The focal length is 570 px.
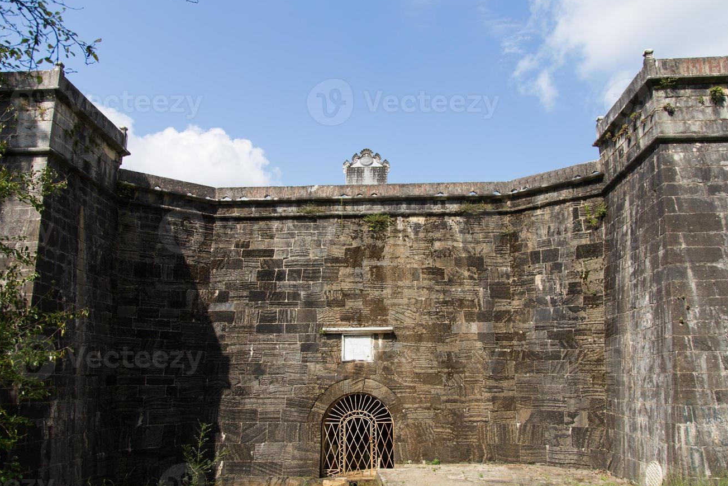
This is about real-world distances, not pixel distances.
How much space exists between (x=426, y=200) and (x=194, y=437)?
17.8 ft

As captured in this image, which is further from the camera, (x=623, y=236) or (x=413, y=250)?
(x=413, y=250)

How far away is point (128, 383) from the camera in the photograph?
869 centimetres

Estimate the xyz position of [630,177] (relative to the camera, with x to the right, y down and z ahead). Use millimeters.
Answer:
(3647, -901, 7751)

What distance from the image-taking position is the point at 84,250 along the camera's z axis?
314 inches

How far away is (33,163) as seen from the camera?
7.07 meters

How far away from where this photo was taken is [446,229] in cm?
971

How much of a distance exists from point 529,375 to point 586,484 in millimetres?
1871

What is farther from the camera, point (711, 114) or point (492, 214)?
point (492, 214)

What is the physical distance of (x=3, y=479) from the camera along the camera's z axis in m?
5.59

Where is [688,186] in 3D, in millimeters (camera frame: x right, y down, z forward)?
(3873, -674, 6763)

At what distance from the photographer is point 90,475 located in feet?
25.3

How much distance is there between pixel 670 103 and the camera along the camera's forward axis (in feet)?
23.0

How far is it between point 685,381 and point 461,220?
4.43 meters

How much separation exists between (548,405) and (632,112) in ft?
14.3

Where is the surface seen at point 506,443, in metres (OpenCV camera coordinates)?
(2.18, 3.06, 8.64)

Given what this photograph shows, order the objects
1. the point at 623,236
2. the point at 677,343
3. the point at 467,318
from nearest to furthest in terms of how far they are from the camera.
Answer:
the point at 677,343, the point at 623,236, the point at 467,318

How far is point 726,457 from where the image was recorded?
5.93 metres

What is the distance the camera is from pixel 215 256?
9840mm

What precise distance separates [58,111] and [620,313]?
26.0 feet

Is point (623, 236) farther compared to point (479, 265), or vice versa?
point (479, 265)

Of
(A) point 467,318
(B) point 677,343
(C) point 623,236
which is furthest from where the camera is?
(A) point 467,318

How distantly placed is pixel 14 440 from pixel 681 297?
729 cm
